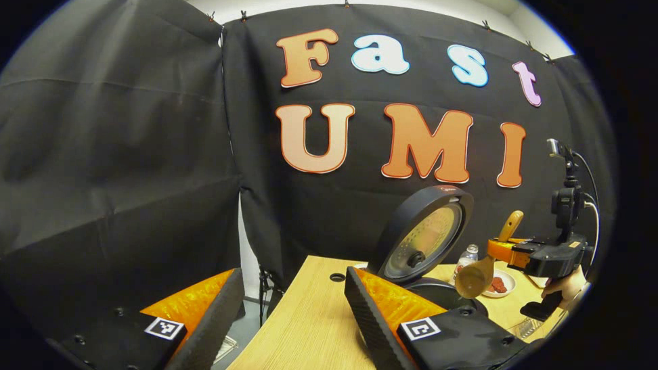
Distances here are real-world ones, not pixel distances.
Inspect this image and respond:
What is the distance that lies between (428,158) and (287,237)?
0.768 m

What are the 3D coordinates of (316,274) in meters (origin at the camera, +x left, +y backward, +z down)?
(0.035, -0.732, 0.374)

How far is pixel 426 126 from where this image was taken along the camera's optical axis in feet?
2.388

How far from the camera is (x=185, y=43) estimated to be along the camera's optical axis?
0.520 m

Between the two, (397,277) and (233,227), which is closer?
(397,277)

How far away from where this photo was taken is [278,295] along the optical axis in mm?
1154

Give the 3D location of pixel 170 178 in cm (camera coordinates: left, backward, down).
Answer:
(47.9, -53.0, -2.2)

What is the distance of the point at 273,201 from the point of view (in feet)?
3.264

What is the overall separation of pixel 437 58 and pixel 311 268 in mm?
1092

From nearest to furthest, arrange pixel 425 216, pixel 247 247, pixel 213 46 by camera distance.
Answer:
pixel 425 216 → pixel 213 46 → pixel 247 247

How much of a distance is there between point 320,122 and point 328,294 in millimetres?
709

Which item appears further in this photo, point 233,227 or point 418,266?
point 233,227

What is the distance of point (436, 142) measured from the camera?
729mm

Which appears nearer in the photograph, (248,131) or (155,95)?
(155,95)

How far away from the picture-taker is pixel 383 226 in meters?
0.846

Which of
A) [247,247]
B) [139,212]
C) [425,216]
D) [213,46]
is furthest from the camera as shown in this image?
[247,247]

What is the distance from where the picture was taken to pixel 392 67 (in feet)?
2.335

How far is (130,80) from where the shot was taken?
338mm

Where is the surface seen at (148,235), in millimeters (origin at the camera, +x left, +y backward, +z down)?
(488, -428, 162)

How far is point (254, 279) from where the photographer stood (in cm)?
108.5

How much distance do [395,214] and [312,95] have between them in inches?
26.46

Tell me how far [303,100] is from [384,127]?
1.119 feet

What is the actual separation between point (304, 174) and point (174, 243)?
584 millimetres
